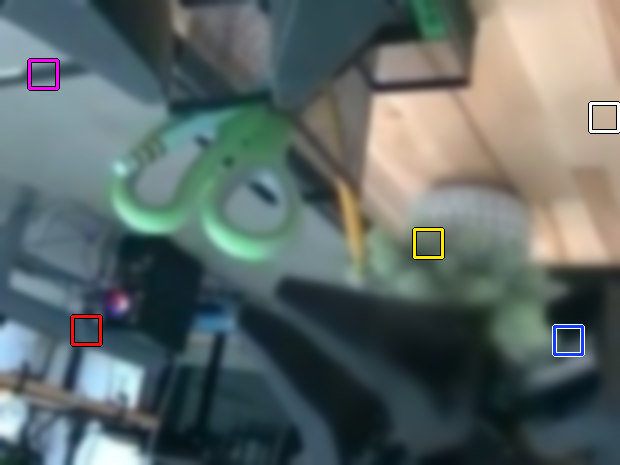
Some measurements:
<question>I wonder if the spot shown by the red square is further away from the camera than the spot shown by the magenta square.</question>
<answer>yes</answer>
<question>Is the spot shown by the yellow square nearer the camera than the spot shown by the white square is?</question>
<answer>no</answer>
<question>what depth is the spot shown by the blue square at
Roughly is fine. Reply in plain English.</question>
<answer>The range from the camera to the spot shown by the blue square is 27 centimetres.</answer>
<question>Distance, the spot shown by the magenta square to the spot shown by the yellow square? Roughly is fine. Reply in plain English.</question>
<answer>The 3D distance between the spot shown by the magenta square and the spot shown by the yellow square comes to 206 centimetres.</answer>
